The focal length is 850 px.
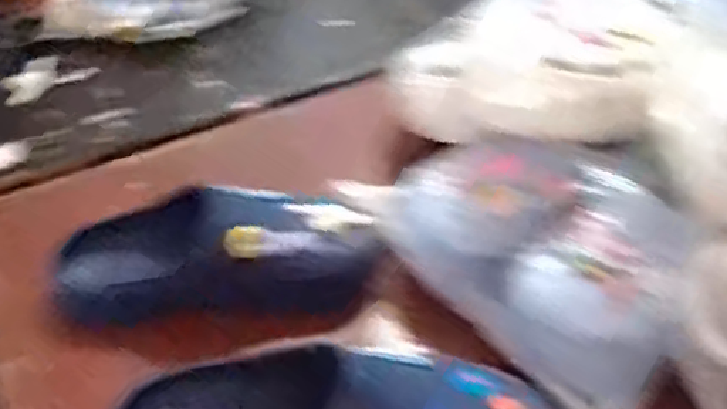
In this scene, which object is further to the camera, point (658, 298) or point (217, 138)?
point (217, 138)

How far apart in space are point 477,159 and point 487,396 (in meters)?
0.202

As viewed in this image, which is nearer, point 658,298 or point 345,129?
point 658,298

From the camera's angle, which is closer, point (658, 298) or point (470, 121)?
point (658, 298)

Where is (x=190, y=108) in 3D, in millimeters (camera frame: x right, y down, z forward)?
(-181, -100, 865)

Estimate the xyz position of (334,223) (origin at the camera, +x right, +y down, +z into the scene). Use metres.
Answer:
(-0.025, 0.014, 0.687)

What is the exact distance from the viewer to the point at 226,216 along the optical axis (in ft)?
2.211

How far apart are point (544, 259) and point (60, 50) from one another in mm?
586

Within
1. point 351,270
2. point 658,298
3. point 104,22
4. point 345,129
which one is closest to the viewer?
point 658,298

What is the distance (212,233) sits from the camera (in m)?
0.673

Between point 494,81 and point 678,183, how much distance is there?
15.9cm

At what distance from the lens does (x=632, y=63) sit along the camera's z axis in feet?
2.186

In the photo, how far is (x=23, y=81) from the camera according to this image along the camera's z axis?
2.858 ft

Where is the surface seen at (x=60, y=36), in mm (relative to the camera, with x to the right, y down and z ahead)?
(-345, -191, 925)

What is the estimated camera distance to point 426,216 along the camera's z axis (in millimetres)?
693

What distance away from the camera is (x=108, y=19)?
3.042 feet

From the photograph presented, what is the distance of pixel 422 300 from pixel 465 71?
0.649 feet

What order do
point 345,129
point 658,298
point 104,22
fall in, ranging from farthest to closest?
point 104,22, point 345,129, point 658,298

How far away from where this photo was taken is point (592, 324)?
63.8cm

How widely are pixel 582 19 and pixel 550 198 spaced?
15.3cm

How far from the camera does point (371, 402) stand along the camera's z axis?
0.602m

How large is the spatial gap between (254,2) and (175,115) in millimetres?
201

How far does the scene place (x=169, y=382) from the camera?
60.4 cm
